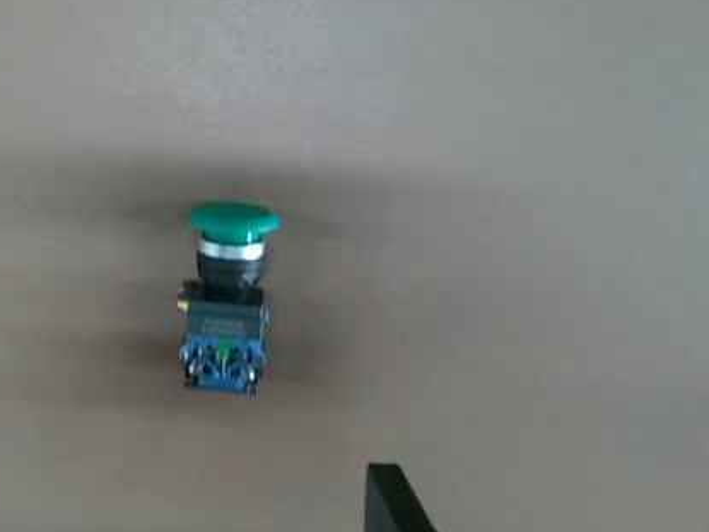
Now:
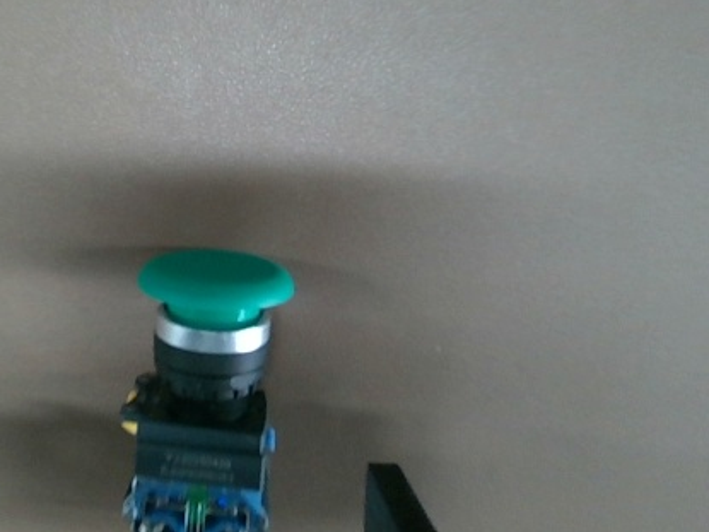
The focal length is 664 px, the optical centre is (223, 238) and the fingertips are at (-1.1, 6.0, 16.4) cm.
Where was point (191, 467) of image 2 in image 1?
[219, 327]
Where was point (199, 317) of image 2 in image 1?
[224, 238]
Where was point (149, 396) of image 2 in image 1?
[193, 289]
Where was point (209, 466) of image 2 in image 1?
[230, 326]
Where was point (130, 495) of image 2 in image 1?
[184, 345]
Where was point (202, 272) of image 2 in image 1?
[225, 213]
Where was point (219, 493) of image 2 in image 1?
[236, 343]
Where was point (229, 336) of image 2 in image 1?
[242, 248]
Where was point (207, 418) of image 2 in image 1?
[229, 298]
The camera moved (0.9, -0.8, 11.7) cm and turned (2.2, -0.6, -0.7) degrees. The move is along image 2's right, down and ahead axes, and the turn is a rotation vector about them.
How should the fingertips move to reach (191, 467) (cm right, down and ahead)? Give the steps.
Match in image 1: (219, 327)
Lens distortion: small
With the camera's turn undone = (219, 327) rotated by (-2.2, 0.6, 0.7) degrees = (225, 353)
Shift in y = 353 − 467 = -114 px
Pixels from centre = 353 − 238 = 115 px
Depth = (focal length × move down − pixels from centre × move ahead) / shift = (664 × (-0.8) − 115 × 11.7) / (-114) = (-531.2 − 1345.5) / (-114) = -1876.7 / (-114) = 16.5 cm
Right of the camera = (x − centre x) × depth / focal length = (191 − 223) × 16.5 / 664 = -0.8 cm
Down from the camera = (y − centre y) × depth / focal length = (467 − 238) × 16.5 / 664 = 5.7 cm
From the fingertips = (right, down, depth) − fingertips = (-0.8, 5.7, 16.5) − (-1.1, 6.0, 16.4) = (0.3, -0.3, 0.1) cm
If I closed now, would that point be between the fingertips? yes
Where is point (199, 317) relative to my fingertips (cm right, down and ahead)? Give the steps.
Match in image 1: (224, 238)
Lens distortion: small
With the camera's turn undone = (224, 238) rotated by (-2.2, 0.6, 0.7) degrees = (231, 264)
Shift in y = 264 − 317 = -53 px
Pixels from centre = 264 − 238 = 26 px
Depth = (focal length × move down − pixels from centre × move ahead) / shift = (664 × (-0.8) − 26 × 11.7) / (-53) = (-531.2 − 304.2) / (-53) = -835.4 / (-53) = 15.8 cm
Right of the camera = (x − centre x) × depth / focal length = (199 − 223) × 15.8 / 664 = -0.6 cm
Down from the camera = (y − centre y) × depth / focal length = (317 − 238) × 15.8 / 664 = 1.9 cm
From the fingertips = (right, down, depth) − fingertips = (-0.6, 1.9, 15.8) − (-1.1, 6.0, 16.4) = (0.5, -4.1, -0.6) cm
If I closed now, would that point be between the fingertips? no
